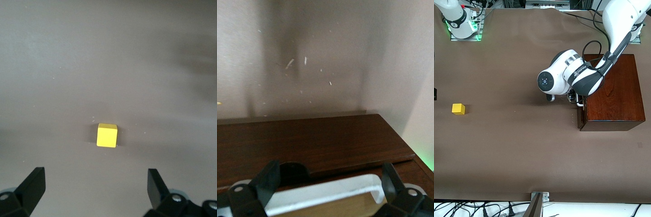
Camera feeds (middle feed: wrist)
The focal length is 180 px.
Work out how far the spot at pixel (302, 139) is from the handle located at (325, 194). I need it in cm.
10.2 centimetres
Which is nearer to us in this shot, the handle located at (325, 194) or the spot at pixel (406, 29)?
the handle located at (325, 194)
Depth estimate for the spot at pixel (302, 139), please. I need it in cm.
22.7 centimetres
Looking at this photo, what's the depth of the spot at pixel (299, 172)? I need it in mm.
176 millimetres
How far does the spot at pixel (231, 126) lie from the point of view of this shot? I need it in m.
0.240 metres
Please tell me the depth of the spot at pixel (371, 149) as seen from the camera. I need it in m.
0.217 metres
